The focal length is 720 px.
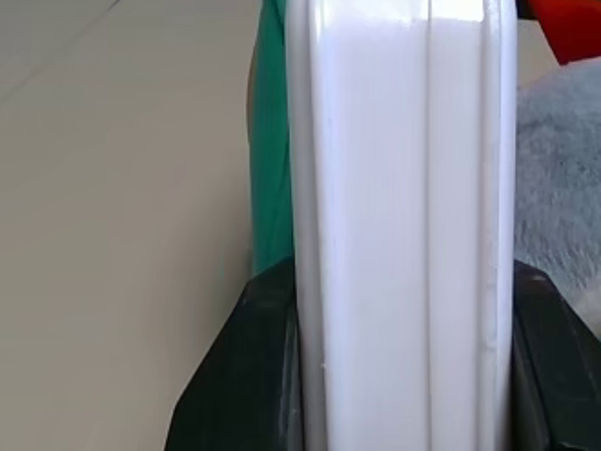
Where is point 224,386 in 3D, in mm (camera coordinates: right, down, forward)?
(-9, 20, 88)

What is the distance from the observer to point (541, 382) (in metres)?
0.09

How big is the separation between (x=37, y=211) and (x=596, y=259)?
0.40 m

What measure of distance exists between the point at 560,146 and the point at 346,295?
0.416 feet

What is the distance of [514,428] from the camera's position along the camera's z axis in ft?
0.30

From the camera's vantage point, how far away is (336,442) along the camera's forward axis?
0.309 feet

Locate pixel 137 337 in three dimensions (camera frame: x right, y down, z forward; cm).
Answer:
(-9.1, 6.3, 40.9)

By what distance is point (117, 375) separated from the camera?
387 mm

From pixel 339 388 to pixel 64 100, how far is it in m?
0.58

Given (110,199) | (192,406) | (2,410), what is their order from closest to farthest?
1. (192,406)
2. (2,410)
3. (110,199)

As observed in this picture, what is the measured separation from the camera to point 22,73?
0.66m

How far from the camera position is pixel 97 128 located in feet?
1.93

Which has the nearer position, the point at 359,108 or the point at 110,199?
the point at 359,108

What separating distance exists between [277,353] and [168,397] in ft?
0.99

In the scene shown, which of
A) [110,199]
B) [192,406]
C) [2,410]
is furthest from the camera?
[110,199]

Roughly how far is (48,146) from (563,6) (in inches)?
16.96

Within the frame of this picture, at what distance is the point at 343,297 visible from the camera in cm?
9.0

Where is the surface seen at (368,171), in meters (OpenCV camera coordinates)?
(0.008, -0.006, 0.088)

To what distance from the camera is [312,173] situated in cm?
8.9

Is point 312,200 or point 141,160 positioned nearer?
point 312,200

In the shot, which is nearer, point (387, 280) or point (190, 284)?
point (387, 280)

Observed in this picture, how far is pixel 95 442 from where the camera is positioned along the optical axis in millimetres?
353
